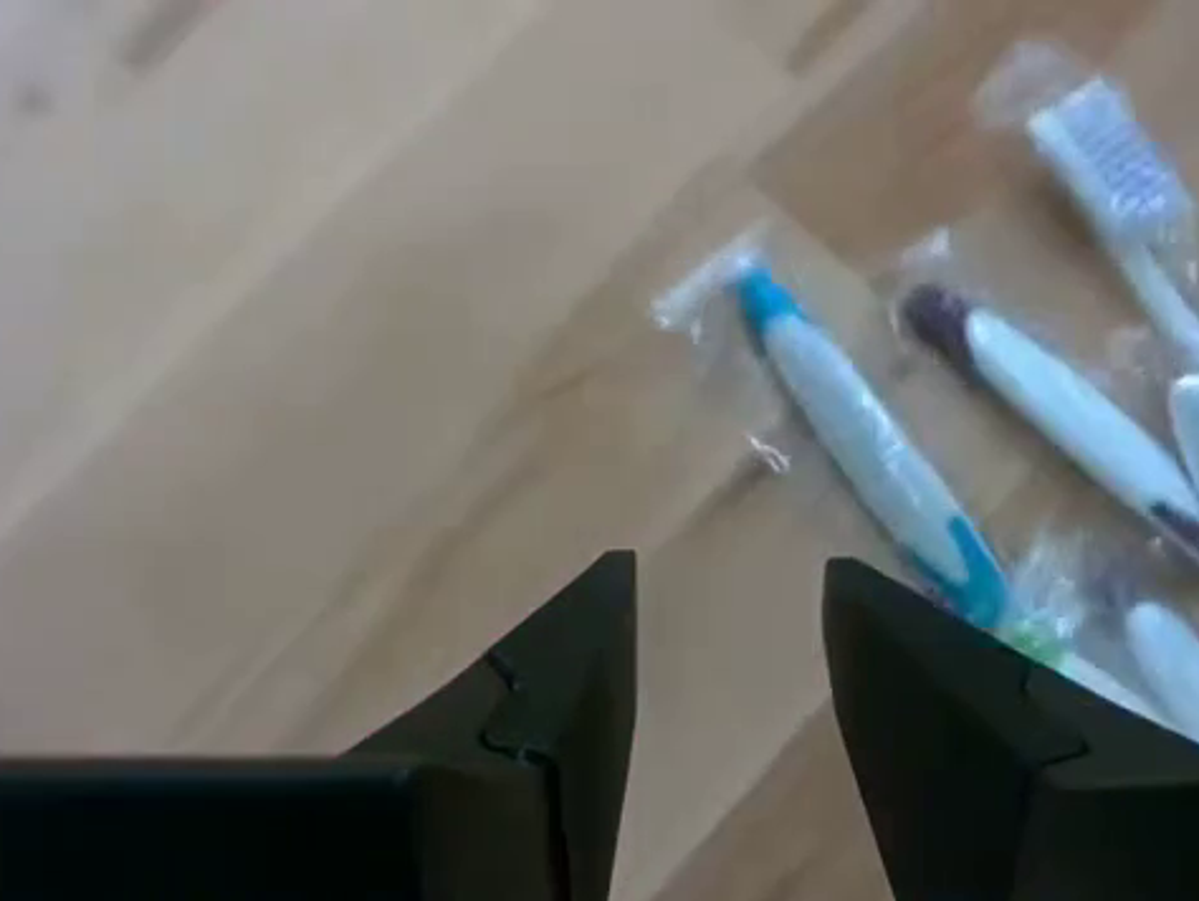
Report the longest visible dimension of the blue-and-white toothbrush. Measure in cm. No need to be exact. Leave out the unit.
=> 8
Tell me if the blue-and-white toothbrush would slide into a 3 centimeters opening without touching the sides.
=> Yes.
